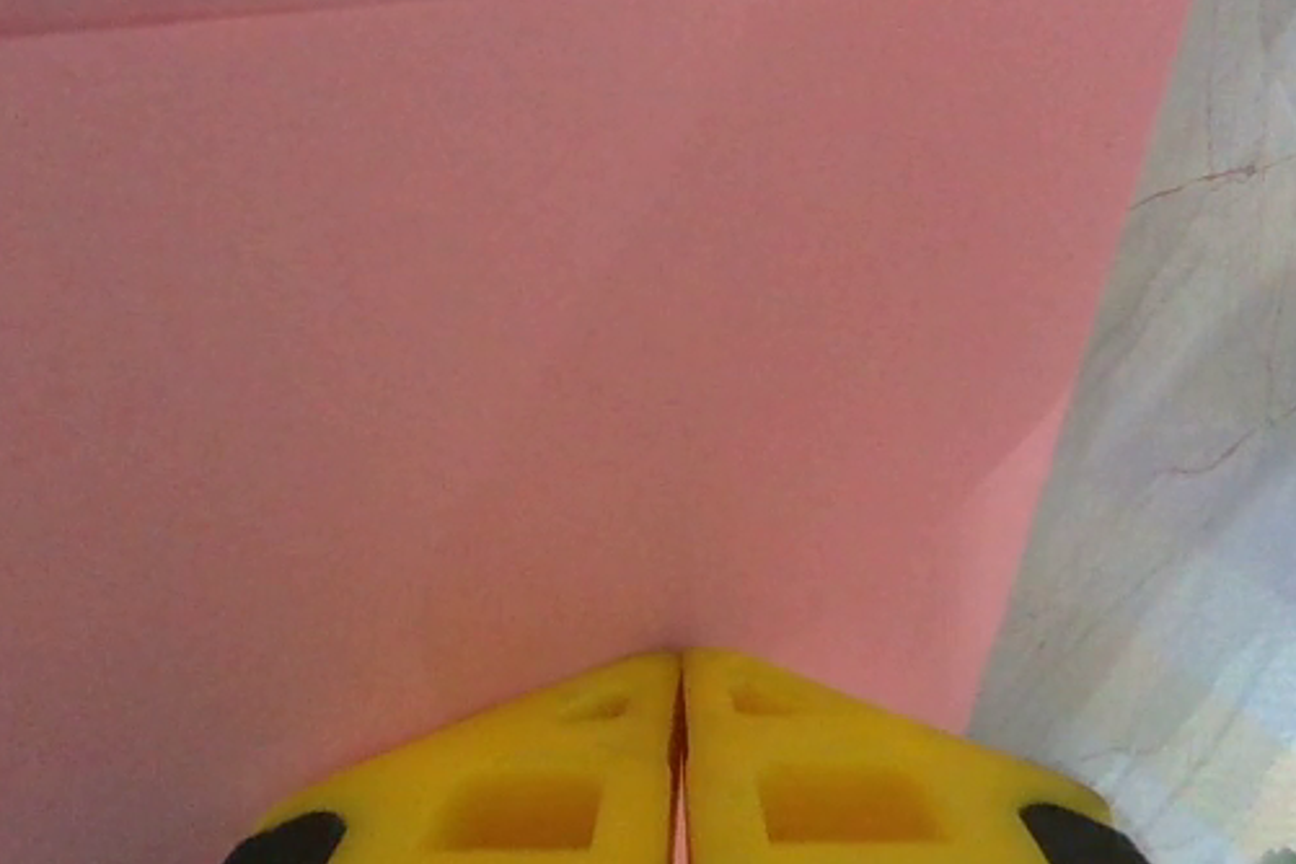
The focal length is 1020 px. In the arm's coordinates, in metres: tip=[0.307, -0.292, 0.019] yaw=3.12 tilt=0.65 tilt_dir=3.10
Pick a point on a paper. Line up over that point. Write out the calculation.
Paper: at (474, 316)
Going straight down, the gripper lands at: (671, 700)
Gap right in the image ≈ -0.016 m
Gap up in the image ≈ 0.045 m
Image right, in the arm's axes = (cos(yaw), sin(yaw)) = (cos(3.12), sin(3.12)) = (-1.000, 0.022)
Image up, in the arm's axes = (-sin(yaw), cos(yaw)) = (-0.022, -1.000)
Move = gap right × image right + gap up × image up = -0.016 × (-1.000, 0.022) + 0.045 × (-0.022, -1.000) = (0.015, -0.045) m
New position = tip + move = (0.307, -0.292) + (0.015, -0.045) = (0.322, -0.337) m
Length of the move = √(0.015² + (-0.045)²) = 0.047 m
Lined up before the move (within 0.02 m)? 0.047 ≥ 0.02, so no
